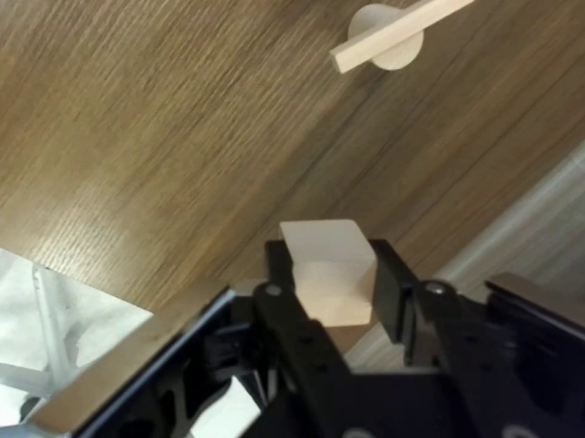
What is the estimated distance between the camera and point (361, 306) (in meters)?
0.16

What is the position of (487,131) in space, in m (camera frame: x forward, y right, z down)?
(0.307, 0.128, -0.058)

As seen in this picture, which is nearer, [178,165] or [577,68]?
[178,165]

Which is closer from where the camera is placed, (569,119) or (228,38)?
(228,38)

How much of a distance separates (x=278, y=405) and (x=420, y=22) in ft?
0.62

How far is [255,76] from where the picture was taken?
0.25 m

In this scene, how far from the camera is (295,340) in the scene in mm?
98

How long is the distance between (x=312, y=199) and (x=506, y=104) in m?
0.14

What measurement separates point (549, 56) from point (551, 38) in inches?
0.44

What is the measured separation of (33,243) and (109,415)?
0.23 meters

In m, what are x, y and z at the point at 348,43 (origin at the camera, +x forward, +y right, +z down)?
(0.217, 0.026, -0.084)

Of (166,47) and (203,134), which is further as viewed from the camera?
(203,134)

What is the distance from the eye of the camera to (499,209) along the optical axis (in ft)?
1.14

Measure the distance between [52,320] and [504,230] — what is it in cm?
97.0

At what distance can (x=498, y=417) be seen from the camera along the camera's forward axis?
75 mm

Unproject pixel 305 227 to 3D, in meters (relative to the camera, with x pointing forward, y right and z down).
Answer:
(0.176, 0.005, 0.003)

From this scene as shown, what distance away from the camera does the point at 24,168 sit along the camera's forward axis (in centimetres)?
24.6

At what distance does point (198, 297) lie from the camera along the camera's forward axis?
12.1 cm

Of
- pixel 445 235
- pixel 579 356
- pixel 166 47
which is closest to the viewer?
pixel 579 356

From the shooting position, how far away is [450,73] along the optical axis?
0.28 metres

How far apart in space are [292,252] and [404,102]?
164 millimetres

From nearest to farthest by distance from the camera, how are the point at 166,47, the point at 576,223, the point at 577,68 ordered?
the point at 166,47 < the point at 577,68 < the point at 576,223

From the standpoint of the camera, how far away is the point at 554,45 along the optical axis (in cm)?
28.7
